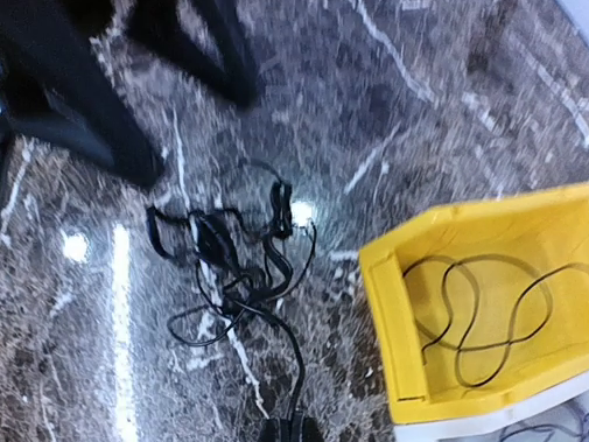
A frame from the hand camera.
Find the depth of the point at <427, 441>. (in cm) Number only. 20.4
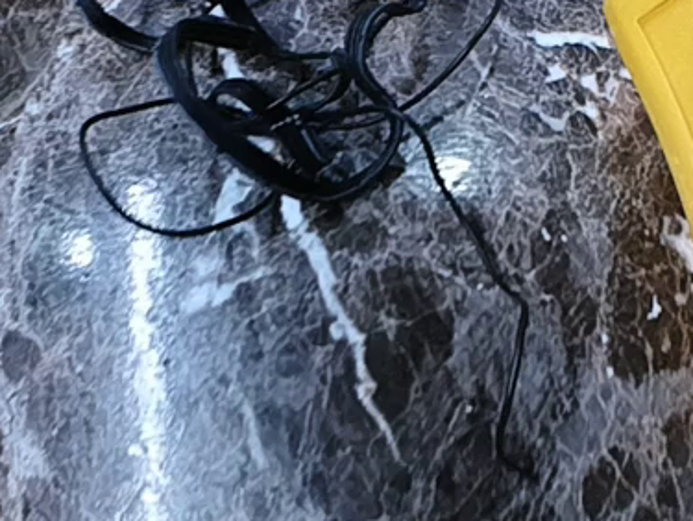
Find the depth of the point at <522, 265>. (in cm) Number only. 16.3
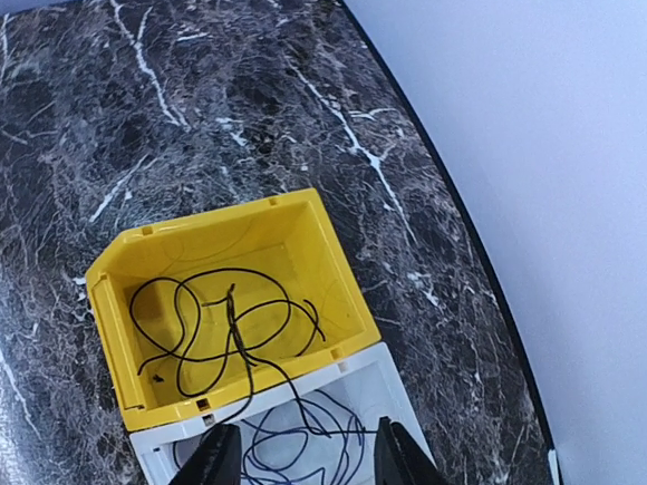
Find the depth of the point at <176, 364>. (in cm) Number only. 26.7
